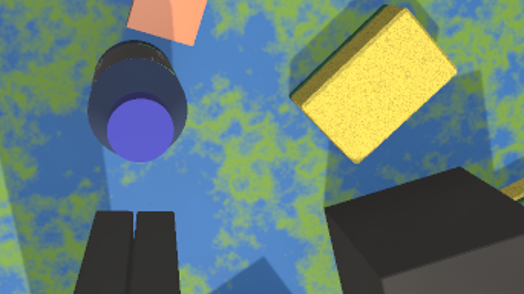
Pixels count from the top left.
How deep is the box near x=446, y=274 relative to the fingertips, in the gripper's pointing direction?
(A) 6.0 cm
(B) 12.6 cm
(B)
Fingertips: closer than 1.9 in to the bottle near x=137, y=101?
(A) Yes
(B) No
(B)
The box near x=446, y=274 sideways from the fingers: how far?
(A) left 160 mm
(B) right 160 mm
(B)
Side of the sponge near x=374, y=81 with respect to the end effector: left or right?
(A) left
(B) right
(B)
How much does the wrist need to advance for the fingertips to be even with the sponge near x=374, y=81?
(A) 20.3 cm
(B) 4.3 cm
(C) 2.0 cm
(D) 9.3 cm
(A)
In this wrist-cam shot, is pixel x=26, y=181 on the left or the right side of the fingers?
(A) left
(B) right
(A)
